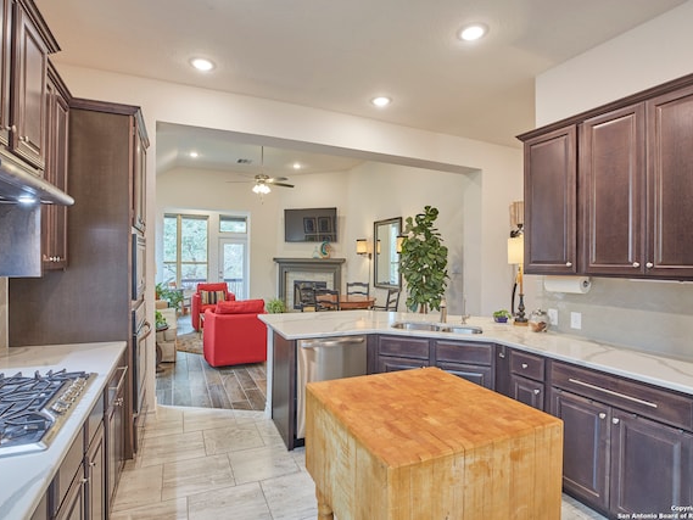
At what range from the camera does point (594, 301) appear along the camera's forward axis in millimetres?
2855

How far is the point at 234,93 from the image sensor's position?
3.59 meters

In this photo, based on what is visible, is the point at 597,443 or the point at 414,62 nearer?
the point at 597,443

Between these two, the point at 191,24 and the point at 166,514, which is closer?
the point at 166,514

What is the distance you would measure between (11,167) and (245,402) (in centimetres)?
334

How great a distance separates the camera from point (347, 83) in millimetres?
3436

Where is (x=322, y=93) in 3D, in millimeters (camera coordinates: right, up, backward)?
(-238, 1591, -3622)

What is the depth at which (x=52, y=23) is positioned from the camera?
2519mm

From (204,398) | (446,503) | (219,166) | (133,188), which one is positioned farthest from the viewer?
(219,166)

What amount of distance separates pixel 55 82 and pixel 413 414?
8.15ft

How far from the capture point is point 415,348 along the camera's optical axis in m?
3.11

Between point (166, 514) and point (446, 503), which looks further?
point (166, 514)

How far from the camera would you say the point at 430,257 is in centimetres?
488

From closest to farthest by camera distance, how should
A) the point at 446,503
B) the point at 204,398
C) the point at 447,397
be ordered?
the point at 446,503
the point at 447,397
the point at 204,398

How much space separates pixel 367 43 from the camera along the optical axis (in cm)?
280

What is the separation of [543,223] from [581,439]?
4.75 feet

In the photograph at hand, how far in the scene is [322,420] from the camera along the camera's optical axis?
1.60m

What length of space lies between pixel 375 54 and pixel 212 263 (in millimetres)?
7972

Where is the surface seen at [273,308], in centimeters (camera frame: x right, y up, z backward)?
(-118, -78, -608)

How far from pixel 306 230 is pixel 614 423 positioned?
24.8 feet

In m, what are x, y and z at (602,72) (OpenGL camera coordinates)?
(1.88, 1.39, -2.89)

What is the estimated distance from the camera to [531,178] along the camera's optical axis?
9.74ft

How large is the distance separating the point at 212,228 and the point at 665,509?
31.5ft
